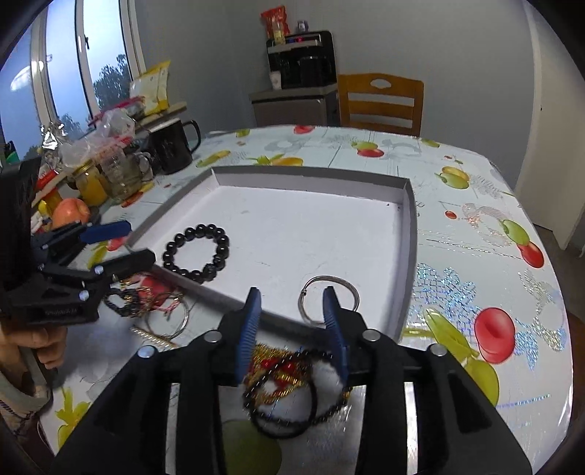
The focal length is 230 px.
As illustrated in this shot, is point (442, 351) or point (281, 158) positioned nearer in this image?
point (442, 351)

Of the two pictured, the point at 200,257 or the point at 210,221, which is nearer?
the point at 200,257

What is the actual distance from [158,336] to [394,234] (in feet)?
0.82

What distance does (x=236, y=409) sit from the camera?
0.388ft

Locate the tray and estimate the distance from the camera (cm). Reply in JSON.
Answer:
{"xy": [314, 175], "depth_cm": 27.4}

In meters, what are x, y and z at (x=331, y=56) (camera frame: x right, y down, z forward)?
(0.228, -1.005, 0.914)

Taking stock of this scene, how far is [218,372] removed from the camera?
2.48 inches

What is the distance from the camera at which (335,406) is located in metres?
0.11

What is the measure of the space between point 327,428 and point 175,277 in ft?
0.54

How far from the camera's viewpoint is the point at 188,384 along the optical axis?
5.3 centimetres

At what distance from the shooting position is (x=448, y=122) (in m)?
0.91

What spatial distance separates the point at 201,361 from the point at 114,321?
204mm

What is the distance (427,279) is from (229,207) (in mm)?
252

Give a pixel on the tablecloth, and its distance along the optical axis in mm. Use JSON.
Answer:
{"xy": [475, 189], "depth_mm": 262}

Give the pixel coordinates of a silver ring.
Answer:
(356, 294)

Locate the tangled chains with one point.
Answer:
(289, 383)

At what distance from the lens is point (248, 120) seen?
58.61 inches

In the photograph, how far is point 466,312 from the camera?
13.9 cm

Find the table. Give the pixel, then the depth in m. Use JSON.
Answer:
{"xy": [475, 219], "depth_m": 0.216}

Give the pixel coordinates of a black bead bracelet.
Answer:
(196, 253)

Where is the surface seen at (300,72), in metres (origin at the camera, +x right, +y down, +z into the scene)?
(0.059, -0.901, 0.970)

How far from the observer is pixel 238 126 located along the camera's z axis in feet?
4.66

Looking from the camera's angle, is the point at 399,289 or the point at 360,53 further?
the point at 360,53
